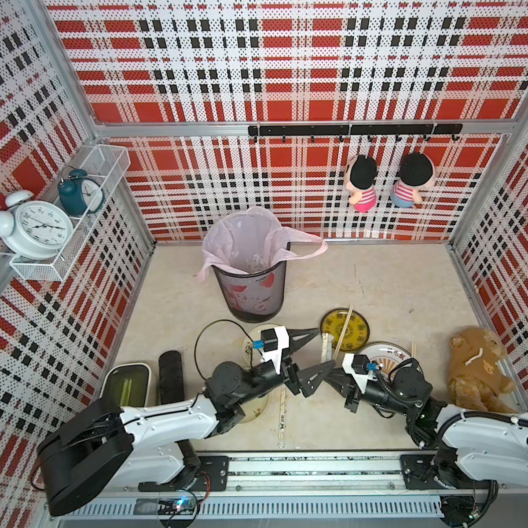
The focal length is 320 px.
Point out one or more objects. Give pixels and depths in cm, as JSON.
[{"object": "white plate orange sunburst", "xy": [386, 355], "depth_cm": 93.4}, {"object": "yellow patterned plate", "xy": [357, 335], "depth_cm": 98.3}, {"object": "pink plastic bin liner", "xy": [253, 239], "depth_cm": 96.0}, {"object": "black mesh trash bin", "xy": [251, 297], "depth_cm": 88.8}, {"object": "brown teddy bear", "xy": [476, 380], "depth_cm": 79.6}]
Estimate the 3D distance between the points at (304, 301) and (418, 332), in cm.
37.0
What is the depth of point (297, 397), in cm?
86.1
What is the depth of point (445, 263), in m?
1.19
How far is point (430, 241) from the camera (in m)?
1.27
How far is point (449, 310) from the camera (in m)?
1.04
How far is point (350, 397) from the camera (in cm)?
71.3
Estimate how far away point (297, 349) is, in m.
0.70
